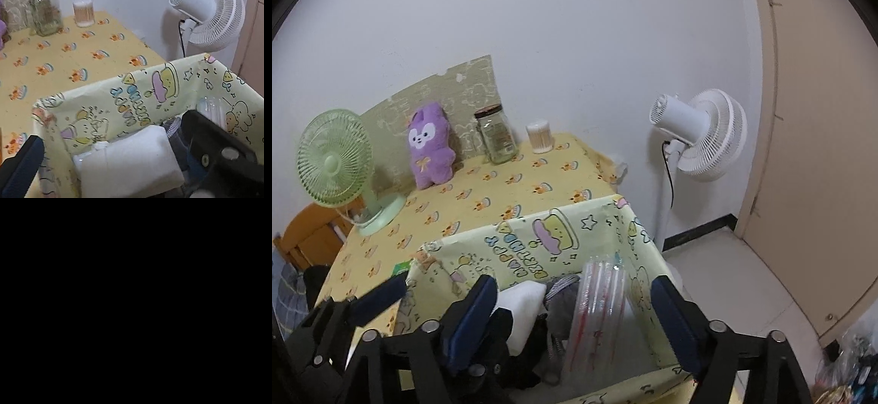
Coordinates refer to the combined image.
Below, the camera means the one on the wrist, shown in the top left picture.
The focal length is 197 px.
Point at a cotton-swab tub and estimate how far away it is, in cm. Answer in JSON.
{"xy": [83, 14], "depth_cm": 51.4}
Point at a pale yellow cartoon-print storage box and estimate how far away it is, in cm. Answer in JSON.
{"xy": [137, 94], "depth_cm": 19.2}
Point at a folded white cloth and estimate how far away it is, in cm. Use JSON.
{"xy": [128, 167], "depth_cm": 15.4}
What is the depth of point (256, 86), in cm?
100.6
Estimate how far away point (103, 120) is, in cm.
19.2
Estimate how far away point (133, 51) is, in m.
0.407
